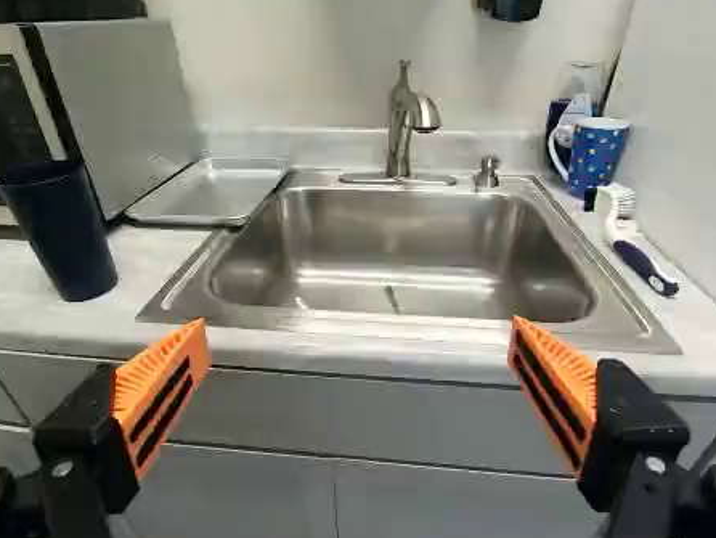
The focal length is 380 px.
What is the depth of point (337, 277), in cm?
81.9
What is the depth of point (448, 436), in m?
0.44
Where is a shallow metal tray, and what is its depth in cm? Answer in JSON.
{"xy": [217, 193], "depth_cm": 76.6}
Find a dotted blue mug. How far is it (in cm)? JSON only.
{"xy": [599, 142], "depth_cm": 64.4}
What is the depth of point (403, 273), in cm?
81.3
